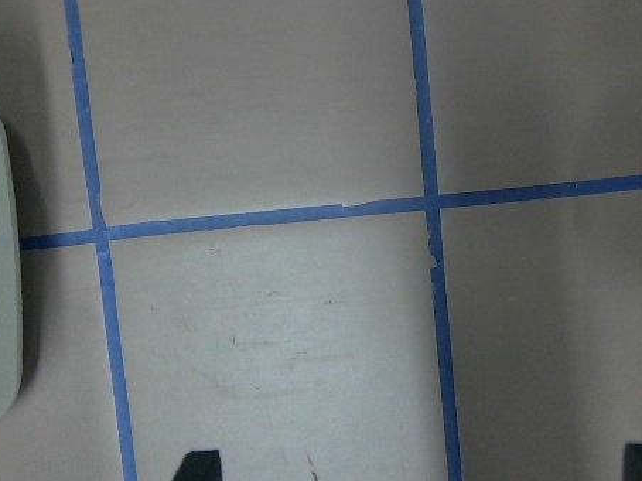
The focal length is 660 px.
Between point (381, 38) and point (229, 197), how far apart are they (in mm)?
154

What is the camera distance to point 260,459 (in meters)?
0.49

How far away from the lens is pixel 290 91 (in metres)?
0.46

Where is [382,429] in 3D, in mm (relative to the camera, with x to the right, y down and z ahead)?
(45, 137, 478)

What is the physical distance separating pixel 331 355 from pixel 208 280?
0.341ft

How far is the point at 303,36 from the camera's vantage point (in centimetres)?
45.5

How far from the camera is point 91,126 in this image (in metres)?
0.48

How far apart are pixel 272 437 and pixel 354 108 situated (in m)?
0.25

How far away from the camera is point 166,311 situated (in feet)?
1.60

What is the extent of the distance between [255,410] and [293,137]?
200mm

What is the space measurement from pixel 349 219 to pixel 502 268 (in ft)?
0.37

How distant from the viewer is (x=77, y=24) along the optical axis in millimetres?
472

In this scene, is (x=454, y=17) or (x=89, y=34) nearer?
(x=454, y=17)

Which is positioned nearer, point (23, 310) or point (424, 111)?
point (424, 111)

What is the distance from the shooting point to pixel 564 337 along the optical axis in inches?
17.95

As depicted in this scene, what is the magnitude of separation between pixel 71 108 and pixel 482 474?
15.59 inches

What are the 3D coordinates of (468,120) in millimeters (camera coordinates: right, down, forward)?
(103, -83, 448)

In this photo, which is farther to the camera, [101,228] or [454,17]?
[101,228]

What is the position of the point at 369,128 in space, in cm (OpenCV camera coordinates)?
(3.4, -7.9, 45.6)

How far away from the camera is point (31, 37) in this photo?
1.564ft

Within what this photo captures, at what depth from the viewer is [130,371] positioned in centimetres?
49.5
